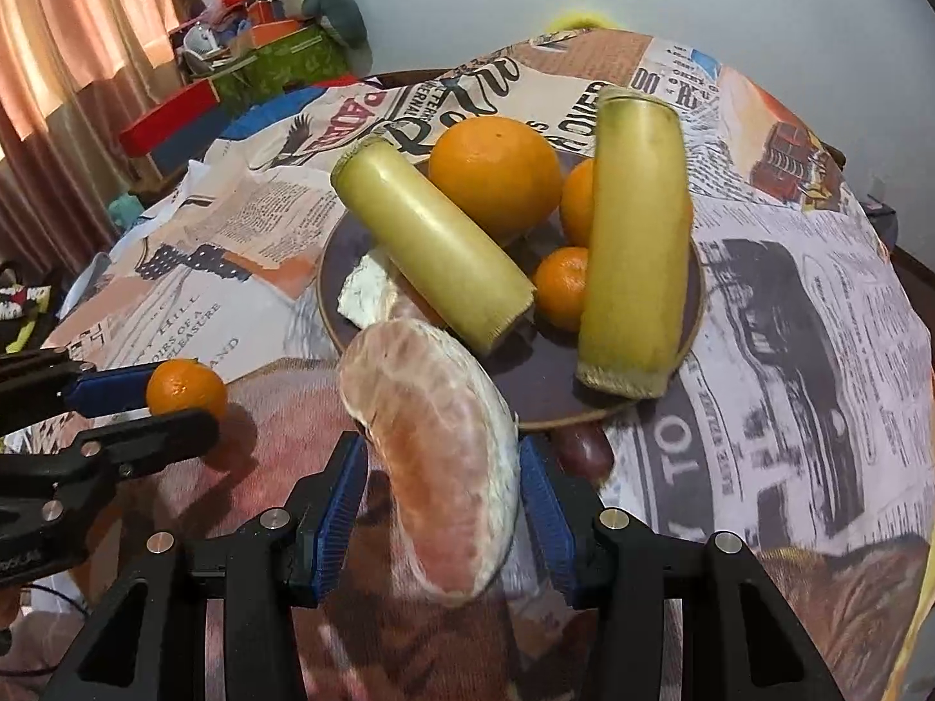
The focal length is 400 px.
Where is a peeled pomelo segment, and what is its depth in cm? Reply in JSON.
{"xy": [439, 427], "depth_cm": 11.1}
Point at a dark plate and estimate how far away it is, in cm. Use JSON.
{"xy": [532, 365], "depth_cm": 16.0}
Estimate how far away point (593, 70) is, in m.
0.38
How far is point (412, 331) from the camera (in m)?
0.13
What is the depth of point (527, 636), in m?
0.10
